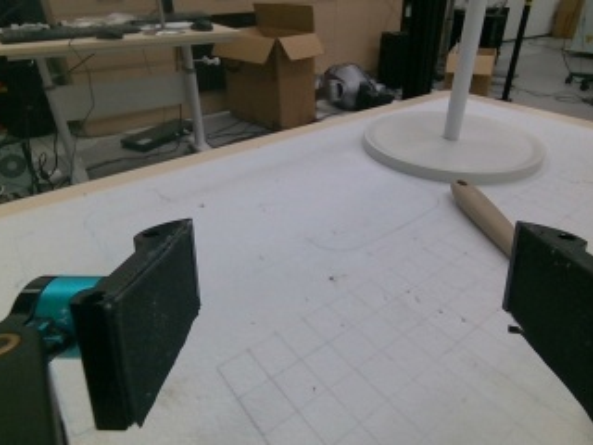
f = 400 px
the point at column 542, row 58 distance to camera (centimeters) = 419
the point at column 280, row 76 depth (from camera) (centimeters) = 225
sensor-to-point at column 573, row 303 distance (centimeters) = 7
the point at column 184, row 366 to the point at column 542, row 58 dist (centimeters) = 515
front-most of the point at column 403, row 269, the point at column 184, row 366 = point at column 184, row 366
